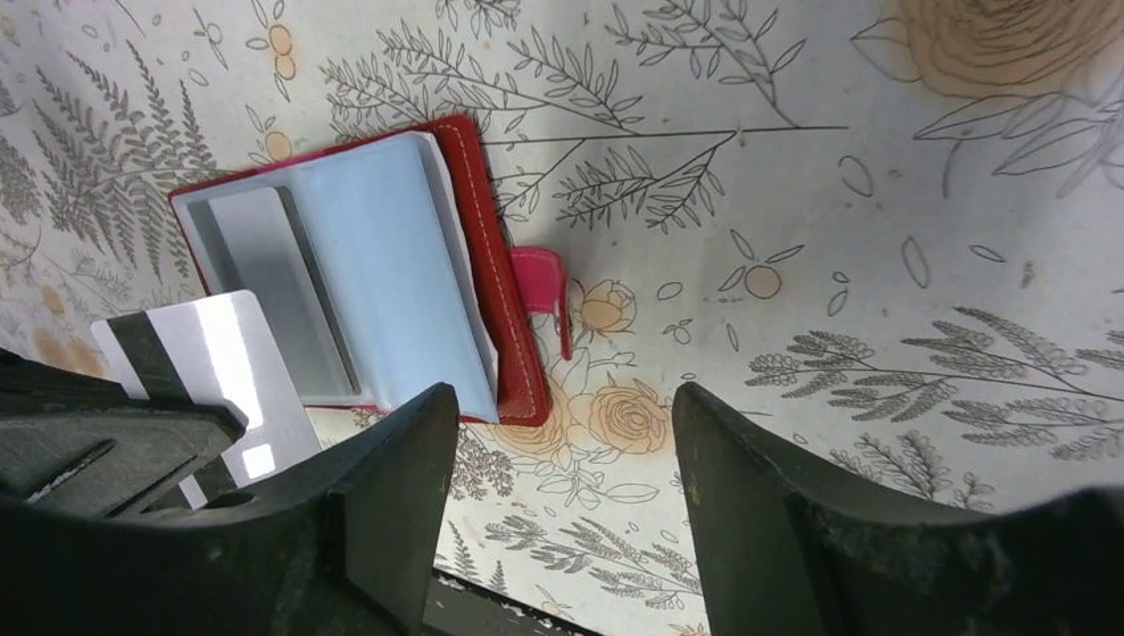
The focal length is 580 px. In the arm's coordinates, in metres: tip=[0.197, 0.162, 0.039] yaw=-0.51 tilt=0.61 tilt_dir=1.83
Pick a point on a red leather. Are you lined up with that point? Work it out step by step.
Red leather: pixel (525, 396)
Going straight down, the gripper lands at: (614, 339)
Gap right in the picture ≈ -0.030 m
Gap up in the picture ≈ -0.025 m
Picture right, in the arm's axes = (cos(yaw), sin(yaw)) = (cos(-0.51), sin(-0.51)) = (0.873, -0.488)
Picture up, in the arm's axes = (-sin(yaw), cos(yaw)) = (0.488, 0.873)
Move = gap right × picture right + gap up × picture up = -0.030 × (0.873, -0.488) + (-0.025) × (0.488, 0.873) = (-0.038, -0.007) m
New position = tip + move = (0.197, 0.162) + (-0.038, -0.007) = (0.159, 0.155) m
Distance to move = √((-0.038)² + (-0.007)²) = 0.039 m
Lined up (within 0.02 m)? 0.039 ≥ 0.02, so no
